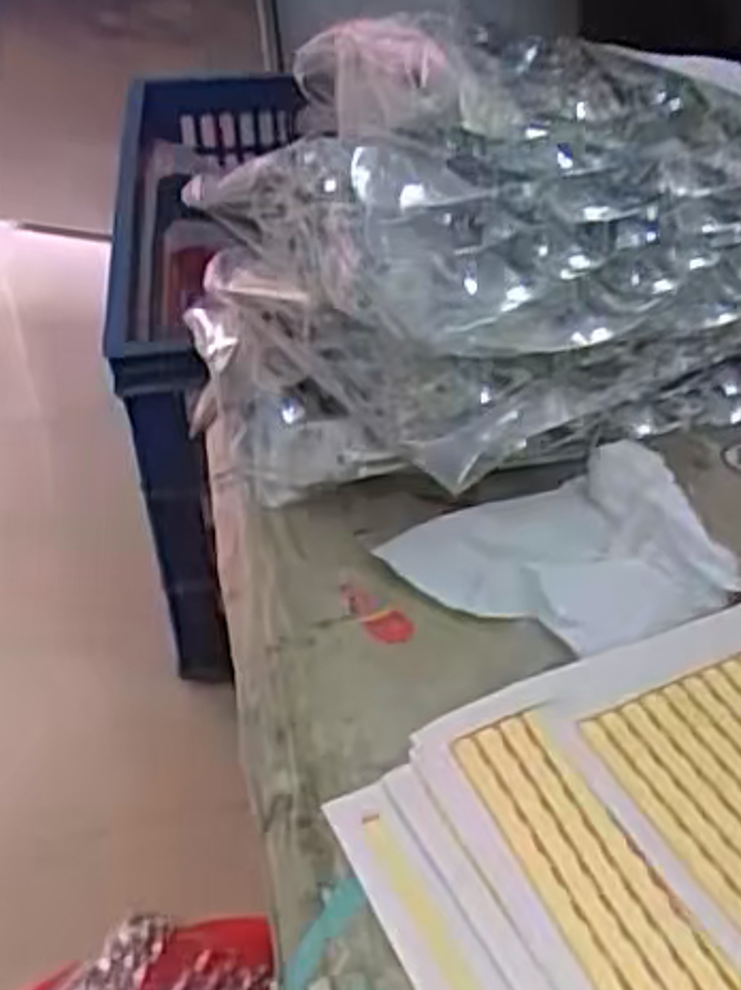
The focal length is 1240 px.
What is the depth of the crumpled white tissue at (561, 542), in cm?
49.9
